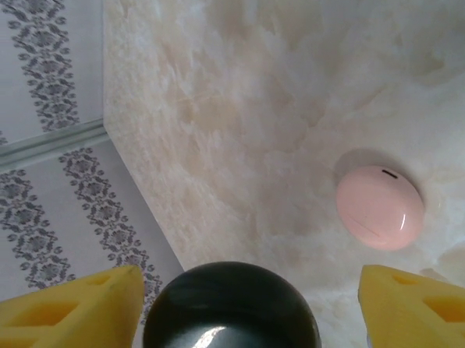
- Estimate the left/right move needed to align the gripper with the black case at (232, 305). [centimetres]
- left 0.5 centimeters
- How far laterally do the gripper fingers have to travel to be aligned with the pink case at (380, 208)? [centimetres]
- right 6.8 centimeters
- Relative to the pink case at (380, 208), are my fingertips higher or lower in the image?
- lower
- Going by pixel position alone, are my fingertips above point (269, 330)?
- yes
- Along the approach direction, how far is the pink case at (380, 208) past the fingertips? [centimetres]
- around 6.6 centimeters
